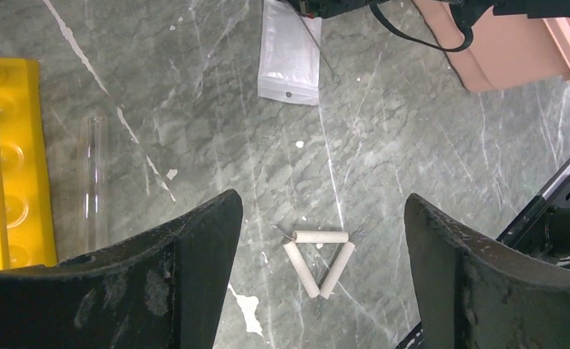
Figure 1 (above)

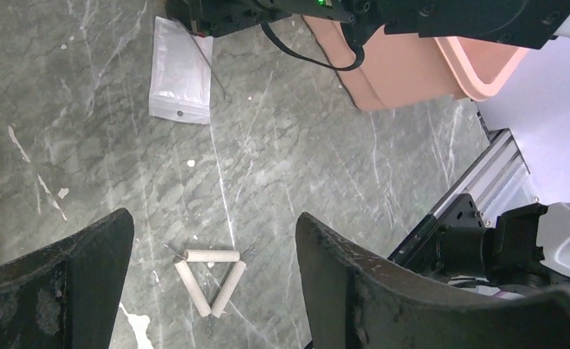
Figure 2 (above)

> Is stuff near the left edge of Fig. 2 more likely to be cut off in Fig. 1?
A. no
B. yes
A
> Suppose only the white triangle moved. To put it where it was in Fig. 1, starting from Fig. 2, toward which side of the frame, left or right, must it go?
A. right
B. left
A
